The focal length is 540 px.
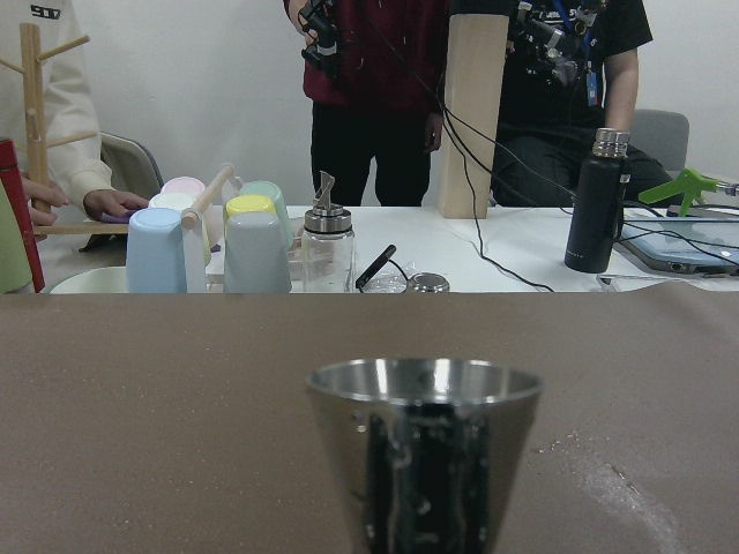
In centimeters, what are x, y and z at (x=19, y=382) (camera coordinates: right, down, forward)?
(-25.0, 7.3, 38.1)

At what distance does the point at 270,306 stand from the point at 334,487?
0.769ft

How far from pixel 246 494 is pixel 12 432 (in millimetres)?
162

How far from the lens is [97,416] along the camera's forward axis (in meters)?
0.35

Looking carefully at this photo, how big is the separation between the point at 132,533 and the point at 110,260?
27.32 inches

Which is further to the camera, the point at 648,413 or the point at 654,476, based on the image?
the point at 648,413

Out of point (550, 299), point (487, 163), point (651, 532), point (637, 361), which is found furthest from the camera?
point (487, 163)

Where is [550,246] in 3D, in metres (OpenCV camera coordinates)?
(0.335, -0.063, 0.998)

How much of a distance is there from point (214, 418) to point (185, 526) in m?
0.09

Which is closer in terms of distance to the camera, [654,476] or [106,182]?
[654,476]

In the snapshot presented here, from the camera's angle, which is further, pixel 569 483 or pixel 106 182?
pixel 106 182

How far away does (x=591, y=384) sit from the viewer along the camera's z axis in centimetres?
40.3

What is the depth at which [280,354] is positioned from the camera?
0.43m

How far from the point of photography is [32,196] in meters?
0.68

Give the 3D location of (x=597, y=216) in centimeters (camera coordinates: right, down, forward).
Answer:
(35.7, -10.0, 84.4)

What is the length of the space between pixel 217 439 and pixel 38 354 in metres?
0.19

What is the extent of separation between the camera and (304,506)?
289mm

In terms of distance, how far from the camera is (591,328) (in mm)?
485

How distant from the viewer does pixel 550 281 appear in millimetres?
851

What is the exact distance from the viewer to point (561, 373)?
0.42 metres

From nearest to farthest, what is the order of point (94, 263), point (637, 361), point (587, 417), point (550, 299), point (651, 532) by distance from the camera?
point (651, 532)
point (587, 417)
point (637, 361)
point (550, 299)
point (94, 263)

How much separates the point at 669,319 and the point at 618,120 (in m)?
1.17

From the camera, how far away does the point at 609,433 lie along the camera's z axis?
0.35 metres
